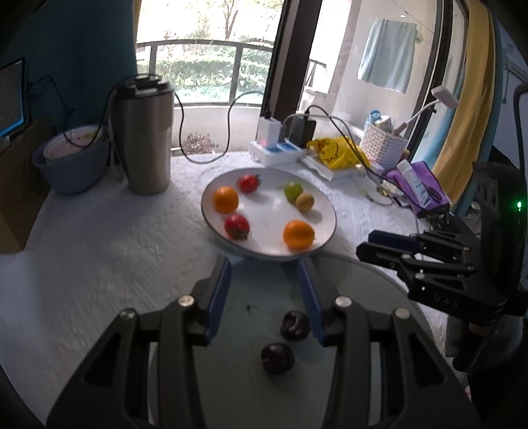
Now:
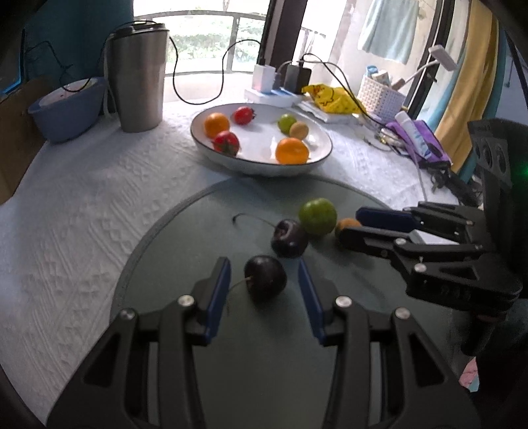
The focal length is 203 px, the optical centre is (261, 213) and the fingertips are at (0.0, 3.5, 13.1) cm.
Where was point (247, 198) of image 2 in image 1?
[257, 285]
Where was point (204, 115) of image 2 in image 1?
[214, 188]
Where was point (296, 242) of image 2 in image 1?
[302, 329]
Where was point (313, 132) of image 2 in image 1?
[318, 201]
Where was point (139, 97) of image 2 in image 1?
[146, 161]
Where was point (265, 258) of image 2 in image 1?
[277, 345]
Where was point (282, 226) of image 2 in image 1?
[289, 317]
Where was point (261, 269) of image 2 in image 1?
[275, 353]
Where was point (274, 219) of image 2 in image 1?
[282, 308]
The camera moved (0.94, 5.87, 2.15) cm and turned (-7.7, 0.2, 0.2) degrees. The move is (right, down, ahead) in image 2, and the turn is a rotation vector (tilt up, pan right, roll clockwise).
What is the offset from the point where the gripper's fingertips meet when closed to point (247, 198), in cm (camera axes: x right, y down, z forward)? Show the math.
Match in image 1: (257, 285)
Lens distortion: small
Corrected for the turn = (257, 285) rotated by (7.7, -0.2, -0.2) degrees = (257, 256)
Parallax in y = 256 - 198 = 58 px
Pixels from centre = 256 - 213 = 43 px
Depth = (focal length × move down - pixels from centre × move ahead) / parallax = (203 × 5.87 - 43 × 2.15) / 58 = (1191.61 - 92.45) / 58 = 1099.16 / 58 = 19.0 cm
Right of the camera = (x - centre x) × depth / focal length = (247 - 261) × 19.0 / 203 = -1.3 cm
Down from the camera = (y - centre y) × depth / focal length = (198 - 213) × 19.0 / 203 = -1.4 cm
Offset = (right, down, depth) - fingertips = (-1.3, -1.4, 19.0) - (0.0, 3.5, 13.1) = (-1.3, -4.9, 5.9) cm
Between the fingers? no
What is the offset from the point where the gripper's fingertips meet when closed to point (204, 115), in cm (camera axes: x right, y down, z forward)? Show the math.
Match in image 1: (214, 188)
Lens distortion: too large to triangulate
Depth by eye ≈ 24.2 cm
Right of the camera ≈ -7.7 cm
Down from the camera ≈ -13.1 cm
Offset = (right, down, depth) - fingertips = (-7.7, -13.1, 24.2) - (0.0, 3.5, 13.1) = (-7.7, -16.6, 11.1) cm
Between the fingers? no
